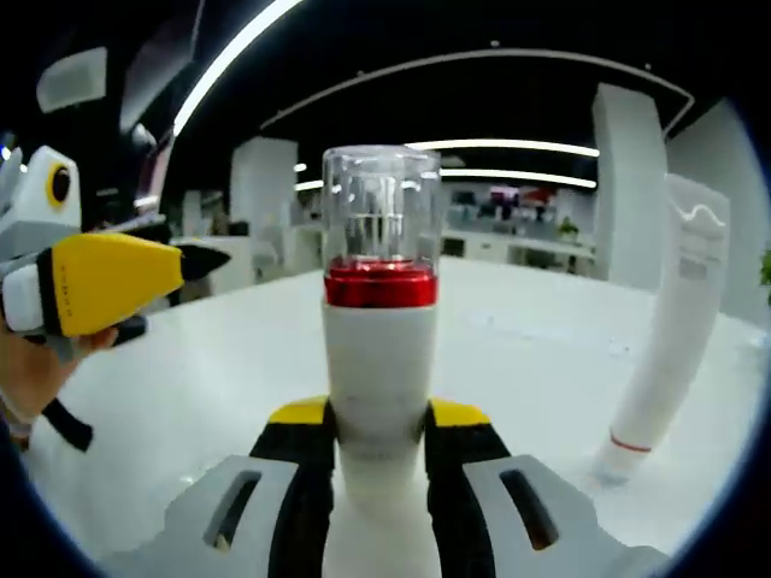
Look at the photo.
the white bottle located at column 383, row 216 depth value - 76 mm
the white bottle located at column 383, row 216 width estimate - 37 mm
